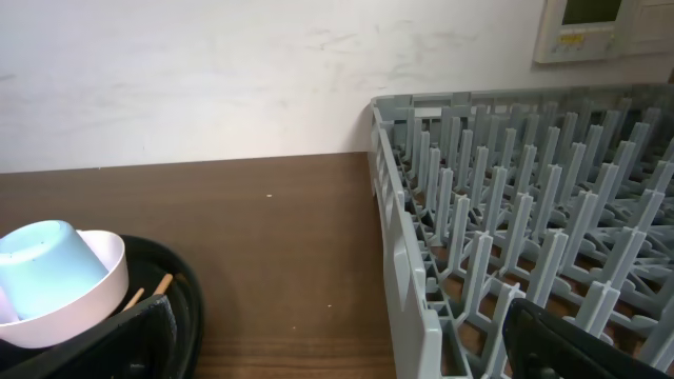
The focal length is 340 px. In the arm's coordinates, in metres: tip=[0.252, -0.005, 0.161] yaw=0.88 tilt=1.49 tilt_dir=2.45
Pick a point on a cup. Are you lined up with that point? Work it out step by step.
Cup: at (43, 267)
Spot straight below the gripper: below the image
Error right in the image ≈ -0.248 m
Error up in the image ≈ 0.146 m
Image right, in the arm's axes = (cos(yaw), sin(yaw)) = (cos(0.88), sin(0.88)) = (0.637, 0.771)
Image up, in the arm's axes = (-sin(yaw), cos(yaw)) = (-0.771, 0.637)
Move = error right · image right + error up · image up = -0.248 · (0.637, 0.771) + 0.146 · (-0.771, 0.637) = (-0.271, -0.098) m
Target = tip + move = (0.252, -0.005) + (-0.271, -0.098) = (-0.019, -0.103) m
Length of the move = √((-0.271)² + (-0.098)²) = 0.288 m
Lined up (within 0.02 m)? 0.288 ≥ 0.02, so no
